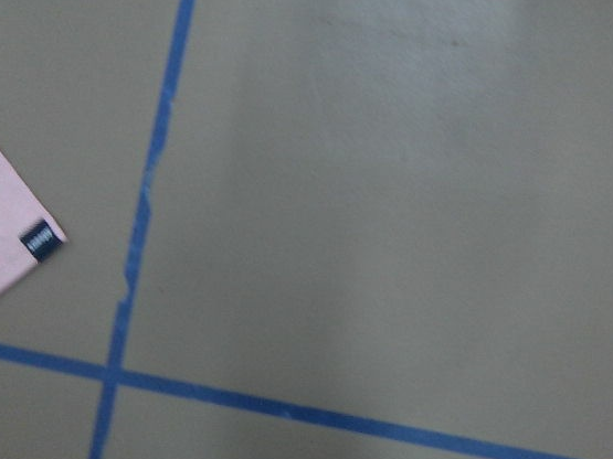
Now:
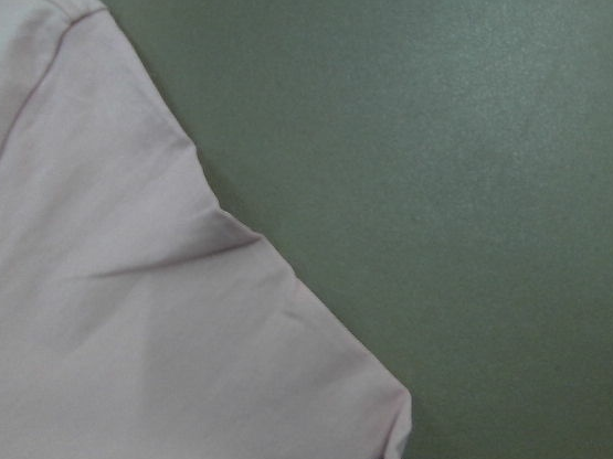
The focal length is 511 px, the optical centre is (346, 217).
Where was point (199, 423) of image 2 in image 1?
out of view
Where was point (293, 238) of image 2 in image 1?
out of view
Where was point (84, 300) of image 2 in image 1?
out of view
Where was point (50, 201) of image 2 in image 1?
out of view
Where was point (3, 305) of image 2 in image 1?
out of view
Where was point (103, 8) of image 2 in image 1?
out of view
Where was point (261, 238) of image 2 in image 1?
out of view
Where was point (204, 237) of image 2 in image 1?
out of view
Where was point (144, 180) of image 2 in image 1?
out of view
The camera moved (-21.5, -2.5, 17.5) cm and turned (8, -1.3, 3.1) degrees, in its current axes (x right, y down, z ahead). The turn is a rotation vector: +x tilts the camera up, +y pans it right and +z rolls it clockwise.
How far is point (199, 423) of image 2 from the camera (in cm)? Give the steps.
Match in image 1: out of view, so can't triangulate
Estimated depth ~ 15.8 cm
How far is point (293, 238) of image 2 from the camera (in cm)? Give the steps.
Match in image 1: out of view, so can't triangulate
Estimated depth ~ 16.7 cm
